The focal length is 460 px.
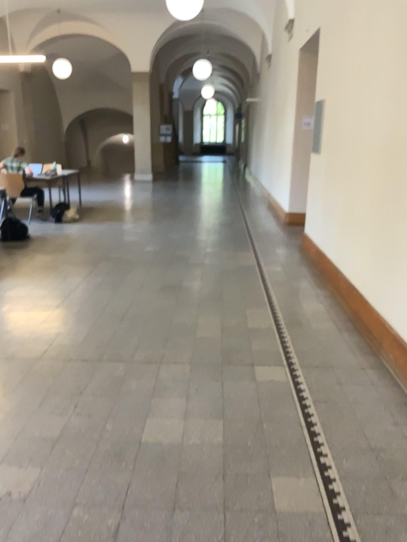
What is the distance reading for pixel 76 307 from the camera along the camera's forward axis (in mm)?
3910

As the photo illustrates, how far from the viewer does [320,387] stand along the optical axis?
270 centimetres

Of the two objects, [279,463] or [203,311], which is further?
[203,311]

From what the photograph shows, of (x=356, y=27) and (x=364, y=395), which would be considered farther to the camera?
(x=356, y=27)

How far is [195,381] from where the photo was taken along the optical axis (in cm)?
277

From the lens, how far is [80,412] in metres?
2.42

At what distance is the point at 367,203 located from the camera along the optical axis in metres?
3.59

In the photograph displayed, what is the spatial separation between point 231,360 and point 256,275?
6.44 feet

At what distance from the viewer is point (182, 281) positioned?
465cm

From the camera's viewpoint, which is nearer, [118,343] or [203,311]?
[118,343]

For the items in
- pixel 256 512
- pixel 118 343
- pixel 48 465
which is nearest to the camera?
pixel 256 512

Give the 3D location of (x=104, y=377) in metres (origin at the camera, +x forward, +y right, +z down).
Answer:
(2.79, -0.61, 0.69)

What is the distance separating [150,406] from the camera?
2498 mm

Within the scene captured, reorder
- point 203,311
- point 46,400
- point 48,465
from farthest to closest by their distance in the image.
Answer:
point 203,311 > point 46,400 > point 48,465

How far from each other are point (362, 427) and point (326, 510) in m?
0.64

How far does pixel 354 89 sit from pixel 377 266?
1.76 m

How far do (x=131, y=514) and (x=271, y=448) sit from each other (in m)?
0.73

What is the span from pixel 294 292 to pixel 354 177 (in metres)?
1.18

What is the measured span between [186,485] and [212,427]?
42cm

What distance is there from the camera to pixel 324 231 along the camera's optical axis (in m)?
4.97

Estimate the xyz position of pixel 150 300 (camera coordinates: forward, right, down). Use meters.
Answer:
(4.11, -0.47, 0.32)

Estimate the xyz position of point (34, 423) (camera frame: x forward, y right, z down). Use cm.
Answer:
(233, -86, 81)

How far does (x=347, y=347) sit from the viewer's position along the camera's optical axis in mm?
3221
